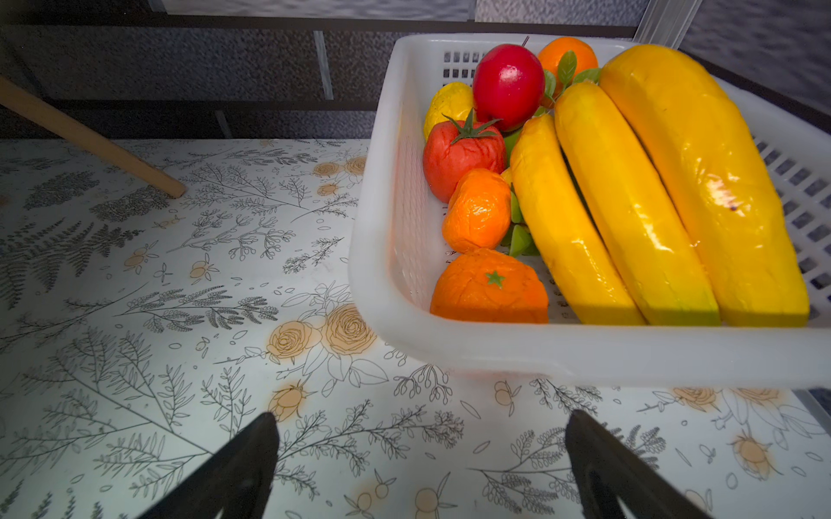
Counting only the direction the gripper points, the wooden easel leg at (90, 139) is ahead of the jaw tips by 7.2 inches.
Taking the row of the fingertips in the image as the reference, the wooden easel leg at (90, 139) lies above it.
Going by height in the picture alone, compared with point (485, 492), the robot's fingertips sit higher.
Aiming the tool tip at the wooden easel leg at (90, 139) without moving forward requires 10.4 inches left and 2.6 inches up.
